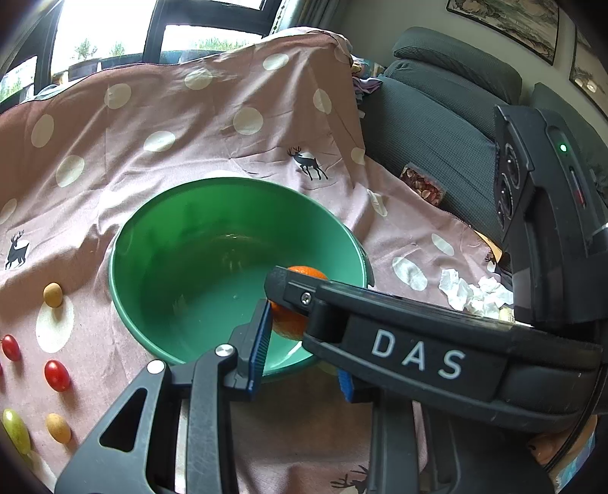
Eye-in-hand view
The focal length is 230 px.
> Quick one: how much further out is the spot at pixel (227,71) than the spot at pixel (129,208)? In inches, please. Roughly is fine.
7
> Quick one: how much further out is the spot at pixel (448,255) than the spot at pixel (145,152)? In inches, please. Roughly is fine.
4
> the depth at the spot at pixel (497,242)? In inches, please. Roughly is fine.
17
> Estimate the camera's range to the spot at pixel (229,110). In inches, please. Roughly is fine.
17
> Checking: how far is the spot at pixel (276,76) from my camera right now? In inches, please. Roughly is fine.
17
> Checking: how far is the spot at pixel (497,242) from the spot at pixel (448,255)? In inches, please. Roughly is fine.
7
